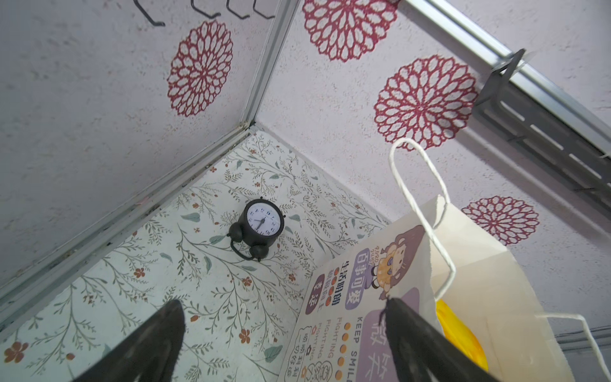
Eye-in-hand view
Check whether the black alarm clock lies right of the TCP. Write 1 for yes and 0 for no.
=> 0
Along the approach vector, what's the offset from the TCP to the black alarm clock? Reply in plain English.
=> Along the tool axis, the black alarm clock sits beyond the tool tip by 27.1 cm.
